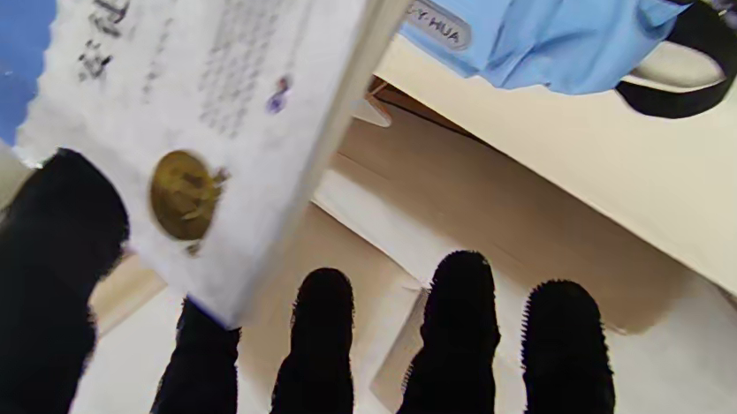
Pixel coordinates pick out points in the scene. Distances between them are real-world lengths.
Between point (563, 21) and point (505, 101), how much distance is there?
21.2cm

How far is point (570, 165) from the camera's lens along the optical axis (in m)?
0.494

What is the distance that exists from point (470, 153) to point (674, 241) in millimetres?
233

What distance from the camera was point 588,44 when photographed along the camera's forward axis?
282mm

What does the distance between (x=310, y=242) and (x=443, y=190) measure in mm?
176

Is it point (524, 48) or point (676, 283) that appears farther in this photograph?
point (676, 283)

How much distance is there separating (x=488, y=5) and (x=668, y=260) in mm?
371

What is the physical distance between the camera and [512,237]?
22.08 inches

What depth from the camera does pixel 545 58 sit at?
31.3 centimetres

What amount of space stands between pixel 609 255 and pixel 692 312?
8.9 centimetres

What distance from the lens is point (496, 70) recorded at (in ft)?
1.153

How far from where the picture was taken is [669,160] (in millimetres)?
390

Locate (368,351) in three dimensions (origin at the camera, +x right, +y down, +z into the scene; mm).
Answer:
(-1, 152, 512)

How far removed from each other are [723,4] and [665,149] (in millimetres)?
171

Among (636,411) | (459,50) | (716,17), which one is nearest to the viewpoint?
(716,17)

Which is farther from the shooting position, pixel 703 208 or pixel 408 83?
pixel 408 83

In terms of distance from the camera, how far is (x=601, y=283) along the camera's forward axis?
1.751 ft

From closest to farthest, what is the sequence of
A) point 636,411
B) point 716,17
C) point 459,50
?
point 716,17, point 459,50, point 636,411

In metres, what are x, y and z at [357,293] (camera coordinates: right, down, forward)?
(-0.014, 0.098, 0.549)

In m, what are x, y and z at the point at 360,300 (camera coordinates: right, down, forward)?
(-0.011, 0.104, 0.542)

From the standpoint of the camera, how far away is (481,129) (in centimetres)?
57.1

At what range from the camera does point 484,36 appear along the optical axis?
33.5 cm

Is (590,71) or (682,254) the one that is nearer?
(590,71)
